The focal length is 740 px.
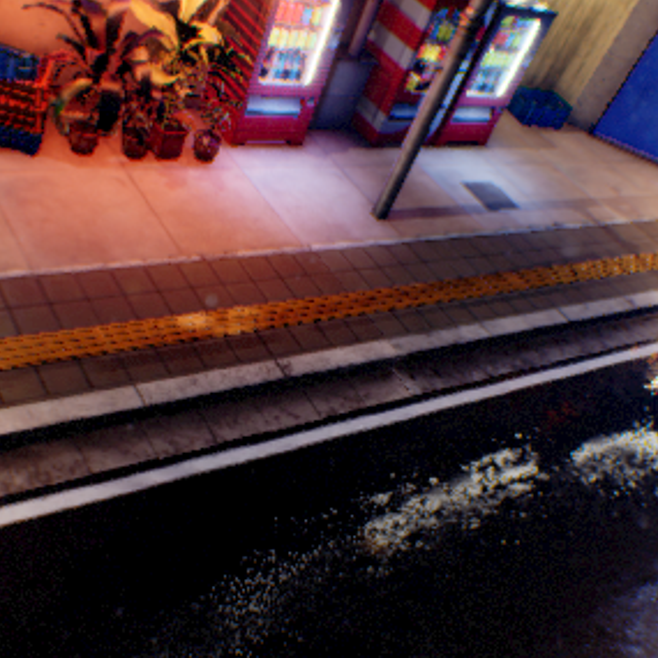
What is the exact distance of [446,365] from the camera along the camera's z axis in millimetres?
7921

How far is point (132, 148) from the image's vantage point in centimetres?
821

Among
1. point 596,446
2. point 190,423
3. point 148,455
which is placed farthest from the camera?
point 596,446

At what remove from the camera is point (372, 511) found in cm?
605

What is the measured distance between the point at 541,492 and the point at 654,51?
9.51 metres

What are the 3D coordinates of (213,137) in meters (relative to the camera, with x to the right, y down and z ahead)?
(-1.39, -2.22, 8.92)

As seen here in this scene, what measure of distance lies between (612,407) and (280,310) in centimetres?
397

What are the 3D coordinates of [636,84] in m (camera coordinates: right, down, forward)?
(5.22, -4.12, 13.76)

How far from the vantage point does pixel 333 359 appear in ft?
23.0

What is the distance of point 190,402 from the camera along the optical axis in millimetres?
6036

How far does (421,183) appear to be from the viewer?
10.5m

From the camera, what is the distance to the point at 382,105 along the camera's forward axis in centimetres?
1050

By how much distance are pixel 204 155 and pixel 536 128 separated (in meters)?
7.31

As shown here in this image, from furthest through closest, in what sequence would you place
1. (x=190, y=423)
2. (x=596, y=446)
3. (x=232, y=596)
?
(x=596, y=446) → (x=190, y=423) → (x=232, y=596)

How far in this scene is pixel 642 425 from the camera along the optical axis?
843cm

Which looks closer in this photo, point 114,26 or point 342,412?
point 342,412

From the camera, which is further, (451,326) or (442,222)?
(442,222)

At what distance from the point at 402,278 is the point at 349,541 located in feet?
11.9

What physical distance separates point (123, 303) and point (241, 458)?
1797 mm

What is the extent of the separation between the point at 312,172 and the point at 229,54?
190cm

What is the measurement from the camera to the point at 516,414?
7.75 meters

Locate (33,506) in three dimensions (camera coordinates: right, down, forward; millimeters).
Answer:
(-2079, 1257, 4929)

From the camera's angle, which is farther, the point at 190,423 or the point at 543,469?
the point at 543,469
